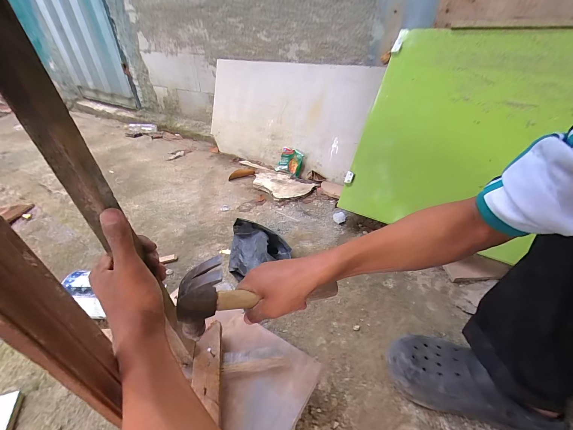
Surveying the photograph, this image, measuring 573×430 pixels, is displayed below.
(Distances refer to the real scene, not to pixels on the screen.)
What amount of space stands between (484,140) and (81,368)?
0.908m

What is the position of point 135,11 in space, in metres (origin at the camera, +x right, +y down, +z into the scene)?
(-0.780, -1.054, 1.326)

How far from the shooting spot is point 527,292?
358mm

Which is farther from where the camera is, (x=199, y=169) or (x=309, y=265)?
(x=199, y=169)

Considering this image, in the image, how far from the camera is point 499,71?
69.8cm

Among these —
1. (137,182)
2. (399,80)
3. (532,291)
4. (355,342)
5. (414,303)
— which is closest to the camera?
(532,291)

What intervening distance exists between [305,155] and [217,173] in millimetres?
429

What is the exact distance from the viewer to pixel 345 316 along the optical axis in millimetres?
617

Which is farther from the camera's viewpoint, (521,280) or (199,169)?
(199,169)

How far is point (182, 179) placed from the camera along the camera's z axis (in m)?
1.198

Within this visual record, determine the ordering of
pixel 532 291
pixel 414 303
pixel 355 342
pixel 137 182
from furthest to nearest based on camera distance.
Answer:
pixel 137 182, pixel 414 303, pixel 355 342, pixel 532 291

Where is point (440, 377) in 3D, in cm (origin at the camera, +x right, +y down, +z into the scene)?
(26.3, 27.9, 43.9)

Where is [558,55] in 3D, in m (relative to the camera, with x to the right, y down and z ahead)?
(0.685, -0.403, 0.647)

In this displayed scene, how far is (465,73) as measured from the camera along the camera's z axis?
0.721 m

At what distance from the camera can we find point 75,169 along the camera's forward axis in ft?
0.719

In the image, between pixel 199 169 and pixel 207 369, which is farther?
pixel 199 169

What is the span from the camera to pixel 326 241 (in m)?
0.838

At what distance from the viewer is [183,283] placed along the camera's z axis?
30.9cm

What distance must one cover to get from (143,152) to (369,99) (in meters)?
1.223

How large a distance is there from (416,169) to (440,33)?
1.385 feet

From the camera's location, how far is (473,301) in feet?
2.068

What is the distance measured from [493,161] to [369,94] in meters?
0.594

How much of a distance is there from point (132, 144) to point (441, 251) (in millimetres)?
1726
